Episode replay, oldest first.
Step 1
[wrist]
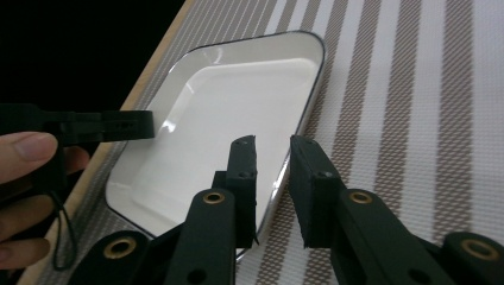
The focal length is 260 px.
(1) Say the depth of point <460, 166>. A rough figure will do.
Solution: 4 inches
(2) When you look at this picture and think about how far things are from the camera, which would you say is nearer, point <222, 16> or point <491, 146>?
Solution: Point <491, 146>
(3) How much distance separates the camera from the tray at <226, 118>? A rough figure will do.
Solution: 8 inches
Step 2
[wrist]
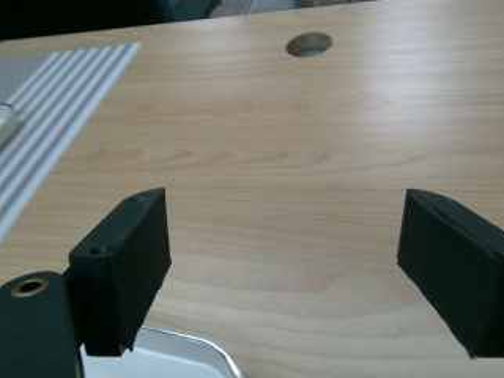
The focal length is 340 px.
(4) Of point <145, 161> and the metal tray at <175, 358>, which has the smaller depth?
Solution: The metal tray at <175, 358>
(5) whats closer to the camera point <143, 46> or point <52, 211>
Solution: Point <52, 211>
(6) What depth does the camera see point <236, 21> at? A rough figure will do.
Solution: 17 inches
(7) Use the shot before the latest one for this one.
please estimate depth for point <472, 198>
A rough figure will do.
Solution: 4 inches
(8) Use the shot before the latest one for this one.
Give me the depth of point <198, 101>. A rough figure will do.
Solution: 9 inches
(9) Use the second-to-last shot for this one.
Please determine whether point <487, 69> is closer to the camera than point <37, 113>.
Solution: Yes
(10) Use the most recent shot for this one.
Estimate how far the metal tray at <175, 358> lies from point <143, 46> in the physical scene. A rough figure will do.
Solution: 16 inches
